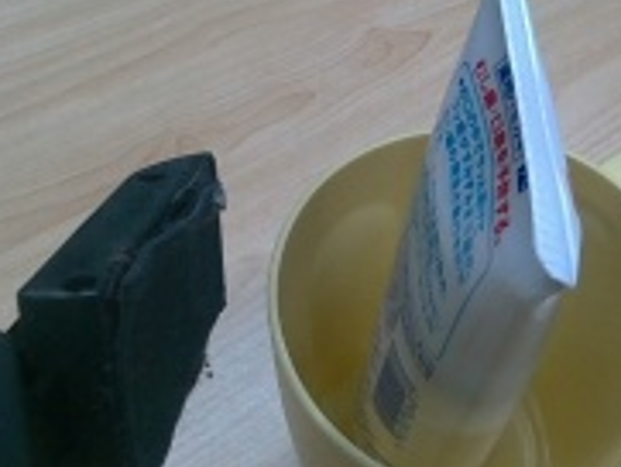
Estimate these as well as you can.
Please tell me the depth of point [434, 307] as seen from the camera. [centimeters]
around 12.2 centimeters
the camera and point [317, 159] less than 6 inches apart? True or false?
false
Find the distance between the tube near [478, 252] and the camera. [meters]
around 0.104 meters
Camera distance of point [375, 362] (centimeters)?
around 16.6 centimeters
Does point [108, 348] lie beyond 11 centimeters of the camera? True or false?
false
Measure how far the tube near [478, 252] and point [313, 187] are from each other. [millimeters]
around 63 millimeters
